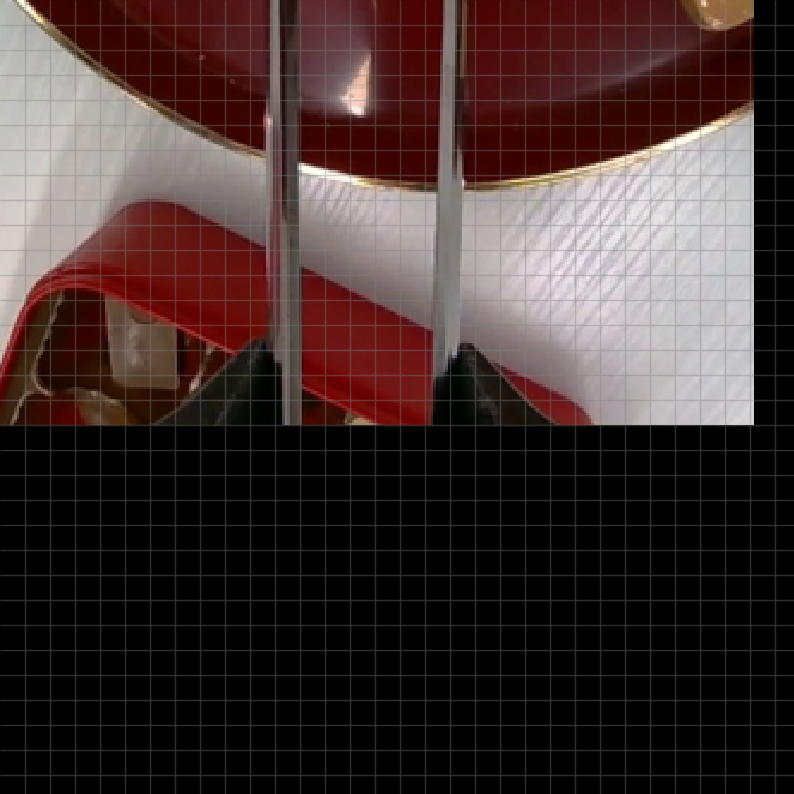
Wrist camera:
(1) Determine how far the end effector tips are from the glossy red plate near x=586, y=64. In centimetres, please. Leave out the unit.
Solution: 12.3
